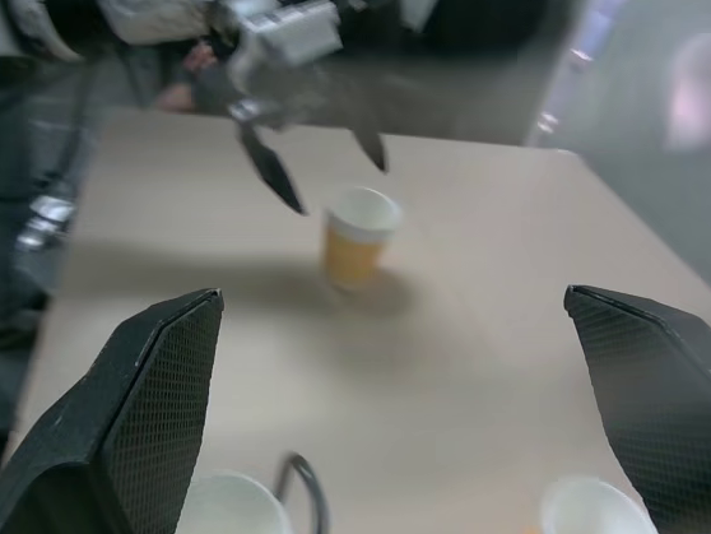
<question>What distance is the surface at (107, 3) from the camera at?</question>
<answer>Depth: 31.7cm.</answer>
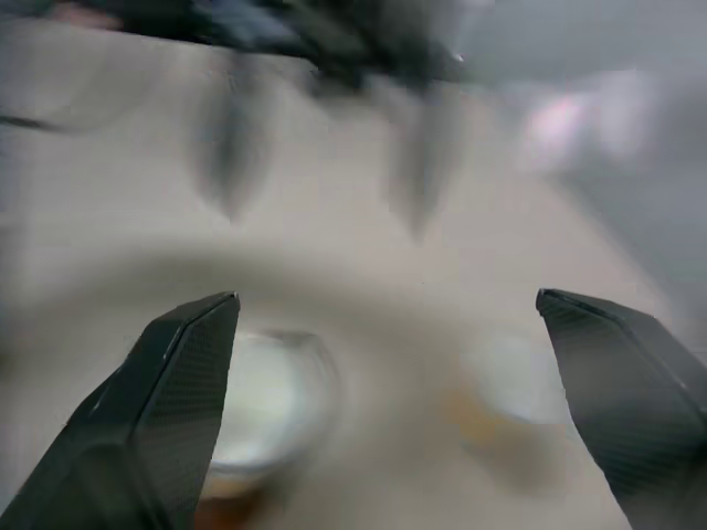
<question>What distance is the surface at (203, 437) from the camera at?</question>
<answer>Depth: 7.9cm.</answer>
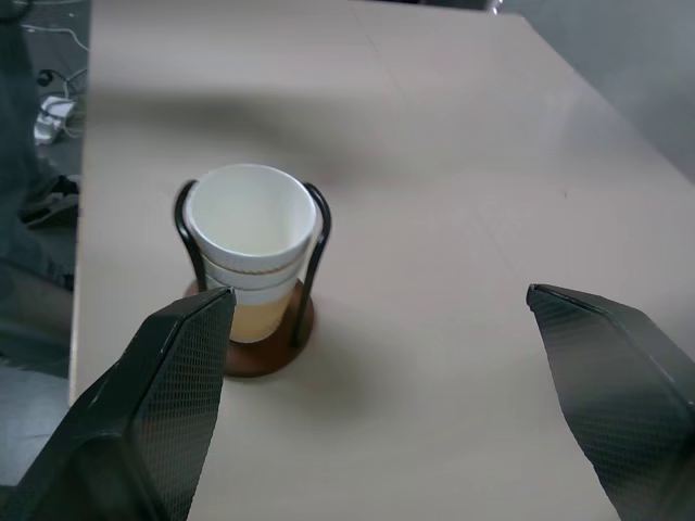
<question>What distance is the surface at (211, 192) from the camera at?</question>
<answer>Depth: 24.3cm.</answer>
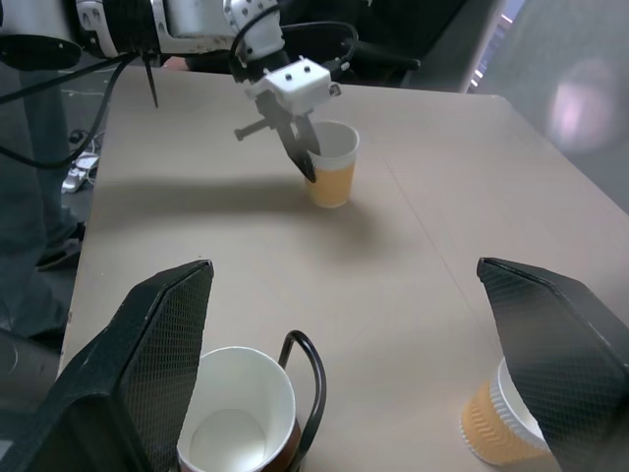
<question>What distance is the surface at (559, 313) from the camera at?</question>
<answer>Depth: 7.2cm.</answer>
